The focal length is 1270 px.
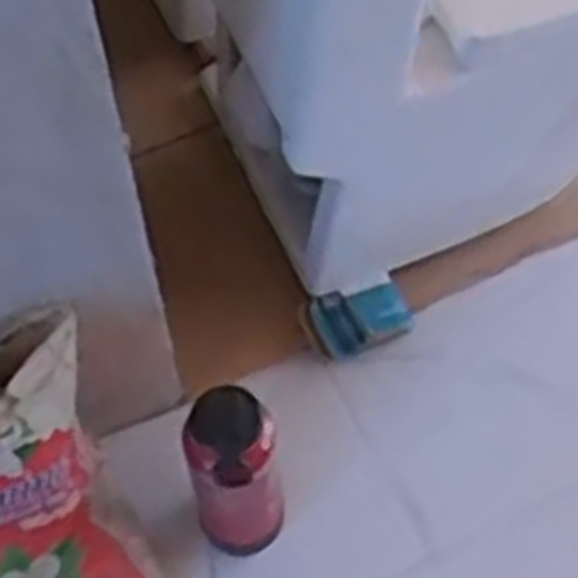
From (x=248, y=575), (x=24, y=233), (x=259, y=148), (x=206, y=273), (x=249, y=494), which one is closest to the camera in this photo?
(x=24, y=233)

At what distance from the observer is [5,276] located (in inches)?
46.32

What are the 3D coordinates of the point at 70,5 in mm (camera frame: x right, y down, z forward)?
(-153, -198, 893)

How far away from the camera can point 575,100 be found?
1602 mm

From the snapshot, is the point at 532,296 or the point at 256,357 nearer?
the point at 532,296

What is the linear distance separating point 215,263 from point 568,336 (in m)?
0.518

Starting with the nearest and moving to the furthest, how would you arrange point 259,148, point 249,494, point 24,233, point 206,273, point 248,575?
1. point 24,233
2. point 249,494
3. point 248,575
4. point 259,148
5. point 206,273

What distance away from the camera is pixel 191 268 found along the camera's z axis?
1.813m

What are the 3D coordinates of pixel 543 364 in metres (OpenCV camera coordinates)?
(0.314, 0.093, 1.557)

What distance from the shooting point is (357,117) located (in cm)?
128.1

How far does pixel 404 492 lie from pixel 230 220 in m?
0.487

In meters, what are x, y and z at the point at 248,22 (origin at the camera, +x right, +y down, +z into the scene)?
(-0.041, -0.267, 1.270)

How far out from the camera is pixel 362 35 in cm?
119.6

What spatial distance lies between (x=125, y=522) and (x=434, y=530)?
0.361 metres

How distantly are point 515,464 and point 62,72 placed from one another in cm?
80.1

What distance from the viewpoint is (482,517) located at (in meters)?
1.478

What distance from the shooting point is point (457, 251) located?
168.6 centimetres

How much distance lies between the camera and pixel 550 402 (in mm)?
1539

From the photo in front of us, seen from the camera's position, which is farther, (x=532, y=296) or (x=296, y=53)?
(x=532, y=296)

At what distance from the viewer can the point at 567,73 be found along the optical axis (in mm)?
1549

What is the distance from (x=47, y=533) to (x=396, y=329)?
0.541 meters

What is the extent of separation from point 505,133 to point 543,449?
0.386 meters

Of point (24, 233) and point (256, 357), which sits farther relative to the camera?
point (256, 357)
